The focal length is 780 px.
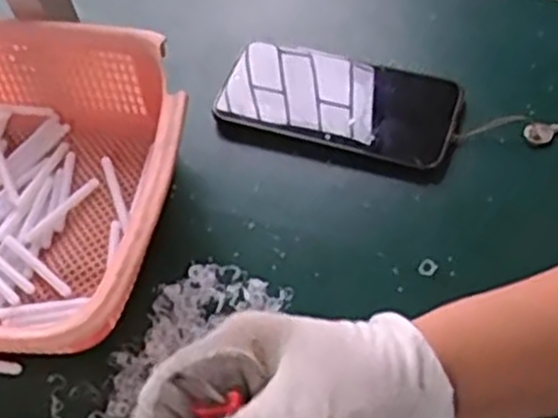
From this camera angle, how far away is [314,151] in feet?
1.680

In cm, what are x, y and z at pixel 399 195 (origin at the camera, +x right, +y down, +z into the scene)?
(7.7, -0.9, 49.3)

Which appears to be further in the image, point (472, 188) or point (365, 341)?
point (472, 188)

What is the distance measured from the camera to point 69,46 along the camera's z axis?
0.509m

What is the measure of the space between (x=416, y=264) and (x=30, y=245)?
24.0 centimetres

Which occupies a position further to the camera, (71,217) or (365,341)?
(71,217)

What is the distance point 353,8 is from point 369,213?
0.582 ft

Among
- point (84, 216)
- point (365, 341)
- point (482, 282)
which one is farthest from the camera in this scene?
point (84, 216)

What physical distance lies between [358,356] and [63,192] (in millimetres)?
280

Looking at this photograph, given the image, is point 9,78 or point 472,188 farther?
point 9,78

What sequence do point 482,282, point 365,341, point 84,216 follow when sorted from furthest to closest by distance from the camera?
point 84,216 > point 482,282 > point 365,341

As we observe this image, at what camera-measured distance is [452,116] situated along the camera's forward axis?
1.693 ft

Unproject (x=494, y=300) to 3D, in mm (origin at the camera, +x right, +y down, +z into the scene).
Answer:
(99, 42, 356)

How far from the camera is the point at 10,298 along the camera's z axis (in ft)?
1.554

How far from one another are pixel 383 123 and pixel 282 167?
0.249 feet

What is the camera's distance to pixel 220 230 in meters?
0.497

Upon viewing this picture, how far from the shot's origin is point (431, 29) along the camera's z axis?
560 mm

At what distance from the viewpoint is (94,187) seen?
0.512 metres

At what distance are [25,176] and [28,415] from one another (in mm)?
159

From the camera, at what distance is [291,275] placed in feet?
1.550

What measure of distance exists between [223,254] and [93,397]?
0.112 m

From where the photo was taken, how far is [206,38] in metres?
0.593

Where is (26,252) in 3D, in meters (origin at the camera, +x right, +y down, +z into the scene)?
(-0.156, 0.026, 0.488)
